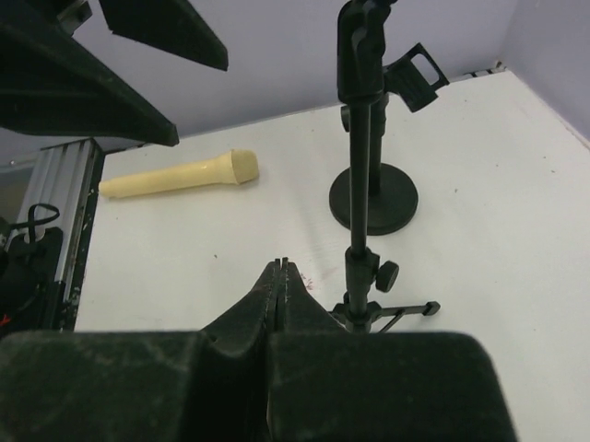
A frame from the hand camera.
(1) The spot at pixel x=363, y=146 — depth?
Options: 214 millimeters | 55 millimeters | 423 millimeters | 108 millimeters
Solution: 214 millimeters
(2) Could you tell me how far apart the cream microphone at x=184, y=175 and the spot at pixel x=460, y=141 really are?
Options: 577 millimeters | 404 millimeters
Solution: 404 millimeters
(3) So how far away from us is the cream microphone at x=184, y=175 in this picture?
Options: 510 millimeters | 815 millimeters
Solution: 510 millimeters
